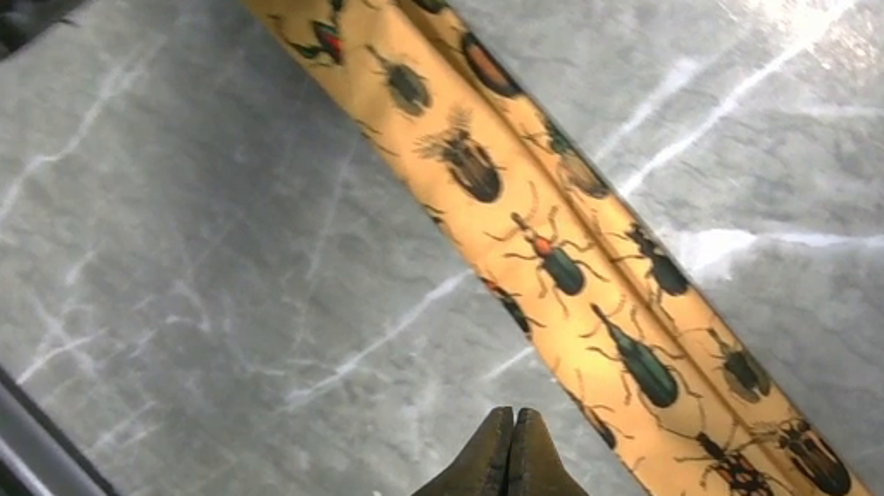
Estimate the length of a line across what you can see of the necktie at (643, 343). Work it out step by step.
Physical size ≈ 4.4 cm
Opposite edges: (576, 402), (699, 295)
Size in pixels = √((699 − 576)² + (402 − 295)²) = 163 px
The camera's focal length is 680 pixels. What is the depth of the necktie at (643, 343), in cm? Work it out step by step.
Depth = focal length × physical size / size in pixels = 680 × 4.4 / 163 = 18.4 cm
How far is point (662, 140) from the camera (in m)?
0.170
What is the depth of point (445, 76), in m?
0.178
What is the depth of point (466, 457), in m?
0.112
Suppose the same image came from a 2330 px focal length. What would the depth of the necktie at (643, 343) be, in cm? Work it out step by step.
Depth = focal length × physical size / size in pixels = 2330 × 4.4 / 163 = 62.9 cm
